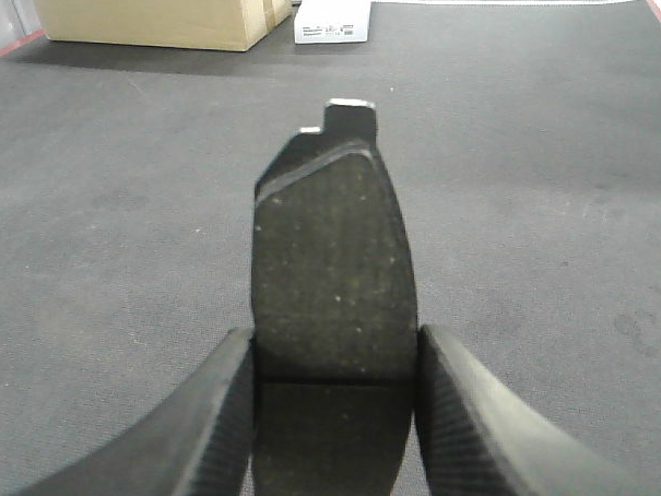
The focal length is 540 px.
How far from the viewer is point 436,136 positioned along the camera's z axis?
720mm

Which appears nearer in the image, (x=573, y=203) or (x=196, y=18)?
(x=573, y=203)

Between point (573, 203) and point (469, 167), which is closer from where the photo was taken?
point (573, 203)

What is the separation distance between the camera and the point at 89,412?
41.4 cm

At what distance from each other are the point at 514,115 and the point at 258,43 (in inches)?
21.17

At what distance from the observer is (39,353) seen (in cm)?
46.2

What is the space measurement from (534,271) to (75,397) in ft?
1.327

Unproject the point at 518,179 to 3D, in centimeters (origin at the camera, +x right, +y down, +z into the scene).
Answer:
(21.9, -8.0, 62.4)

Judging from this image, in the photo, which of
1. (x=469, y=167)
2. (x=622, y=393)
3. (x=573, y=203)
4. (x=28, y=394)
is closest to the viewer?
(x=622, y=393)

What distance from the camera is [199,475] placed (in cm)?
6.9

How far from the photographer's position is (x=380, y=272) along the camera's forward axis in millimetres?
119

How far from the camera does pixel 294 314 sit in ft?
0.392

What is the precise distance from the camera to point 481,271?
0.506m

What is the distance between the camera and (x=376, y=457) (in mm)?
129

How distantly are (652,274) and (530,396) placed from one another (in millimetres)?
189

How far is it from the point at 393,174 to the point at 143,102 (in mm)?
453

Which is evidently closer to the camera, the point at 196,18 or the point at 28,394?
the point at 28,394

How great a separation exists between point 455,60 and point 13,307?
2.469 ft

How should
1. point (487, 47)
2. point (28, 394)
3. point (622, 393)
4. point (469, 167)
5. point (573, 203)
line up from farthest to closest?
point (487, 47) > point (469, 167) > point (573, 203) > point (28, 394) > point (622, 393)

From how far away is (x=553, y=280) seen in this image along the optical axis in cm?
49.0

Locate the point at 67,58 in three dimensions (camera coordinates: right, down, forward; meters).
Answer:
(-0.506, -0.365, 1.039)

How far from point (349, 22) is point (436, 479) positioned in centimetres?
101.3

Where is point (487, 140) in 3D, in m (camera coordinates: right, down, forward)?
(0.206, -0.141, 0.701)
